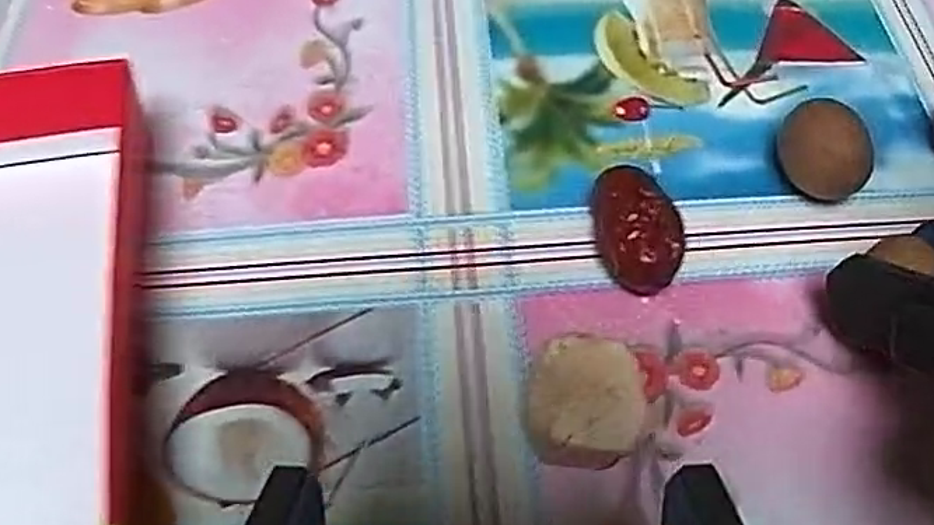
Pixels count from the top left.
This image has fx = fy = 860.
Is the red date at (637, 224) narrow enough for gripper fingers that max out at 3 centimeters? Write 1 for yes and 0 for no.
1

Moving the red tray at (125, 189) horizontally to reach the red date at (637, 224): right or left?
right

